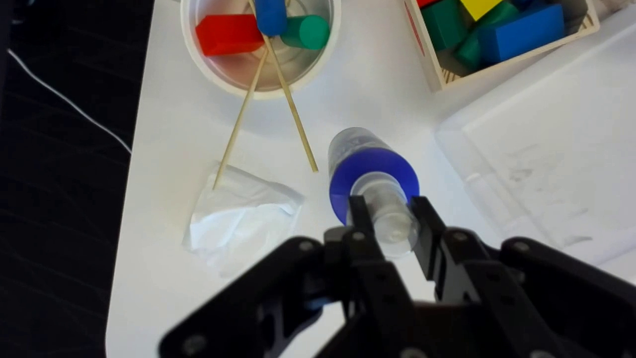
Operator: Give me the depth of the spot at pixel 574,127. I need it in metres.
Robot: About 0.362 m from the camera.
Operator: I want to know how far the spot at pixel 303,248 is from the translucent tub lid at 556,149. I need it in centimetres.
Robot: About 34.9 cm apart.
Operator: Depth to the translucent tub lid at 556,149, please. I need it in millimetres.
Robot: Looks like 364 mm.
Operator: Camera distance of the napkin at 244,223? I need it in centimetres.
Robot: Somewhere near 41.3 cm.
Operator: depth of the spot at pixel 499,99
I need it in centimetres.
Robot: Looks like 36.8 cm.
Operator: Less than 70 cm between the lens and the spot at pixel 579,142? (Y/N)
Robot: Y.
